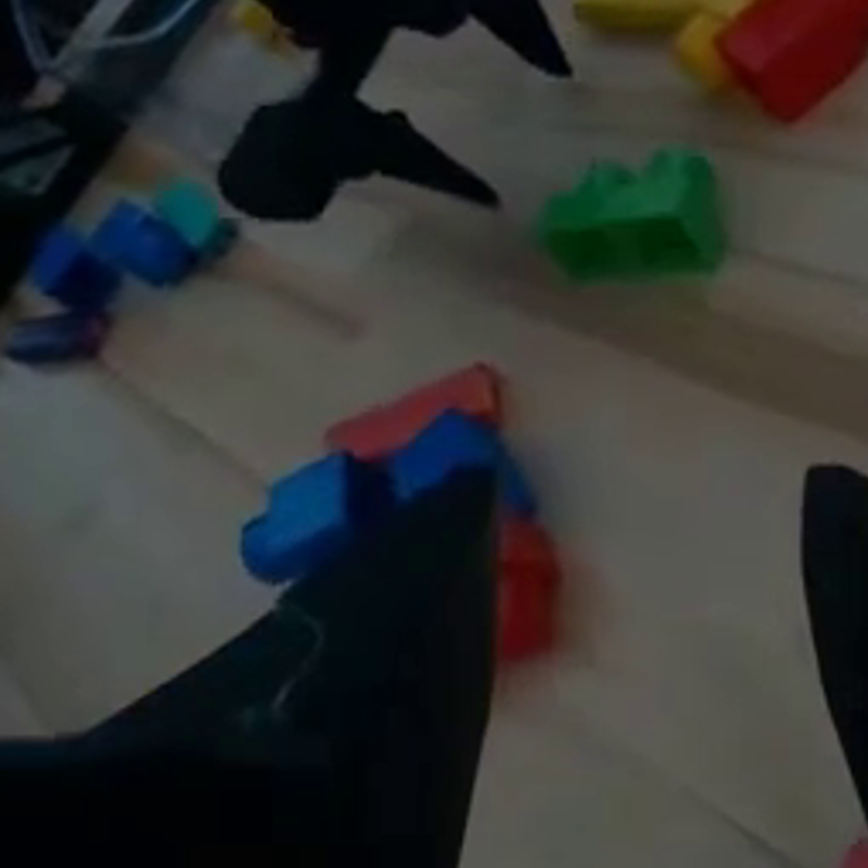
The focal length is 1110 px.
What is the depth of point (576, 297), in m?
0.430
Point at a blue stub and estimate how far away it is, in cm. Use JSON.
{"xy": [73, 277], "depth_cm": 60.9}
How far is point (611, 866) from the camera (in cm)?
31.6
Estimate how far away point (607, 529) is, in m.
0.372
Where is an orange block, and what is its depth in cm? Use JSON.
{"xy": [382, 430], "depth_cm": 43.2}
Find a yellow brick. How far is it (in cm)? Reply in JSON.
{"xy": [638, 1], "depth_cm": 47.0}
